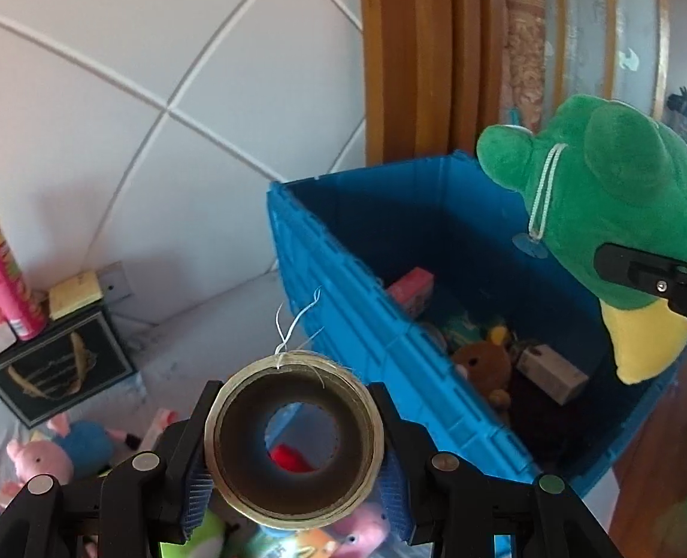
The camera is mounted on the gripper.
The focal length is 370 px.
additional distance pixel column 483, row 85 beyond pixel column 450, row 336 ... 24.2 cm
pixel column 132, row 300 camera depth ... 68.5 cm
range to pixel column 496, row 421 ... 23.0 cm
pixel column 199, row 438 depth estimate ... 8.1 cm
pixel column 299, row 434 distance from viewpoint ... 54.7 cm
